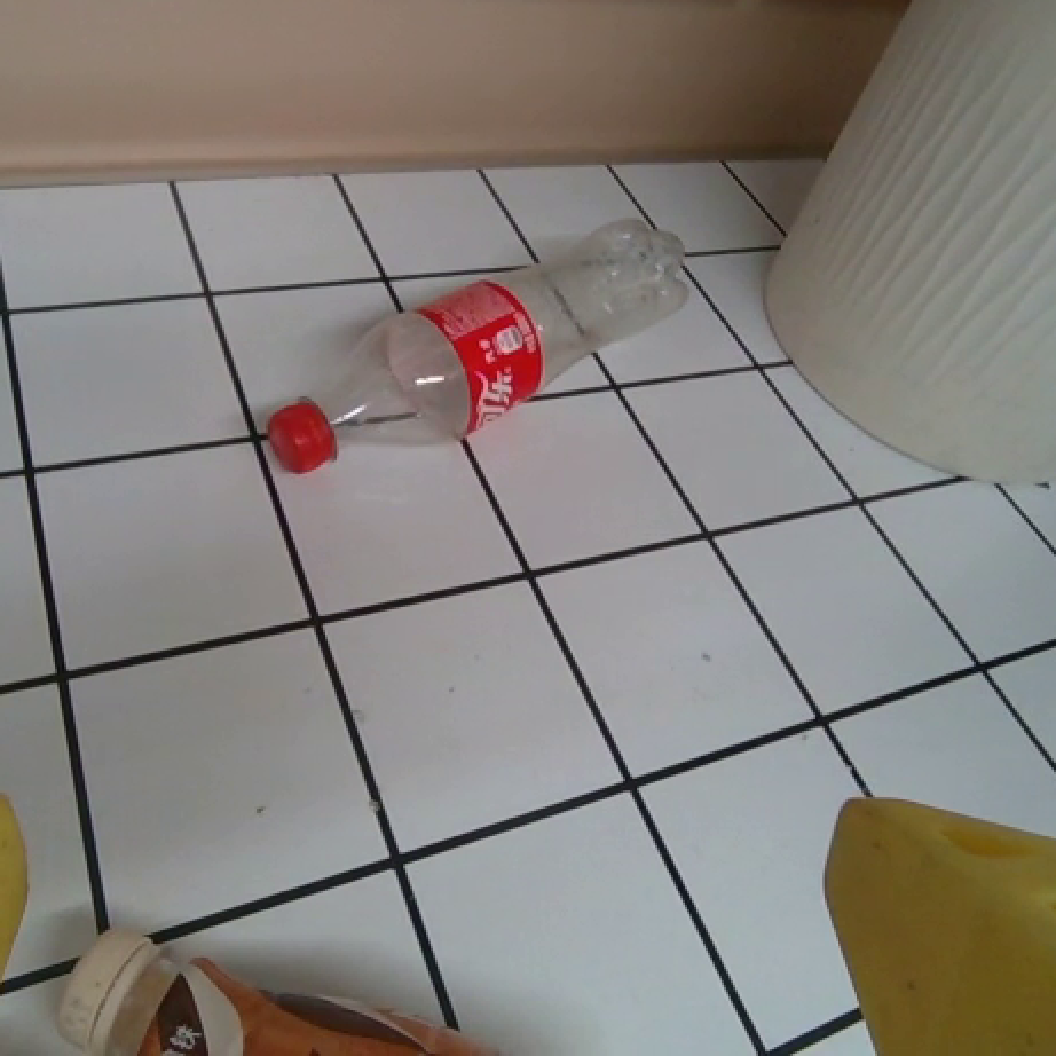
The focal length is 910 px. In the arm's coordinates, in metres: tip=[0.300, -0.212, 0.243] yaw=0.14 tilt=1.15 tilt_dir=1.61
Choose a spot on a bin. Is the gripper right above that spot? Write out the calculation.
Bin: pixel (990, 209)
Spot straight below the gripper: below the picture
Gap right in the picture ≈ 0.283 m
Gap up in the picture ≈ 0.331 m
Picture right, in the arm's axes = (cos(yaw), sin(yaw)) = (cos(0.14), sin(0.14)) = (0.990, 0.140)
Picture up, in the arm's axes = (-sin(yaw), cos(yaw)) = (-0.140, 0.990)
Move = gap right × picture right + gap up × picture up = 0.283 × (0.990, 0.140) + 0.331 × (-0.140, 0.990) = (0.234, 0.367) m
Goal = tip + move = (0.300, -0.212) + (0.234, 0.367) = (0.534, 0.155) m
Length of the move = √(0.234² + 0.367²) = 0.435 m
Lined up (within 0.02 m)? 0.435 ≥ 0.02, so no
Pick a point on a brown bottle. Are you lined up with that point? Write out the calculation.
Brown bottle: pixel (246, 1015)
Spot straight below the gripper: below the picture
Gap right in the picture ≈ -0.007 m
Gap up in the picture ≈ 0.015 m
Picture right, in the arm's axes = (cos(yaw), sin(yaw)) = (cos(0.14), sin(0.14)) = (0.990, 0.140)
Picture up, in the arm's axes = (-sin(yaw), cos(yaw)) = (-0.140, 0.990)
Move = gap right × picture right + gap up × picture up = -0.007 × (0.990, 0.140) + 0.015 × (-0.140, 0.990) = (-0.009, 0.014) m
Goal = tip + move = (0.300, -0.212) + (-0.009, 0.014) = (0.291, -0.198) m
Length of the move = √((-0.009)² + 0.014²) = 0.017 m
Lined up (within 0.02 m)? 0.017 < 0.02, so yes
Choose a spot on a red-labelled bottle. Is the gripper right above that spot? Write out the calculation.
Red-labelled bottle: pixel (473, 365)
Spot straight below the gripper: below the picture
Gap right in the picture ≈ 0.063 m
Gap up in the picture ≈ 0.275 m
Picture right, in the arm's axes = (cos(yaw), sin(yaw)) = (cos(0.14), sin(0.14)) = (0.990, 0.140)
Picture up, in the arm's axes = (-sin(yaw), cos(yaw)) = (-0.140, 0.990)
Move = gap right × picture right + gap up × picture up = 0.063 × (0.990, 0.140) + 0.275 × (-0.140, 0.990) = (0.024, 0.281) m
Goal = tip + move = (0.300, -0.212) + (0.024, 0.281) = (0.324, 0.069) m
Length of the move = √(0.024² + 0.281²) = 0.282 m
Lined up (within 0.02 m)? 0.282 ≥ 0.02, so no
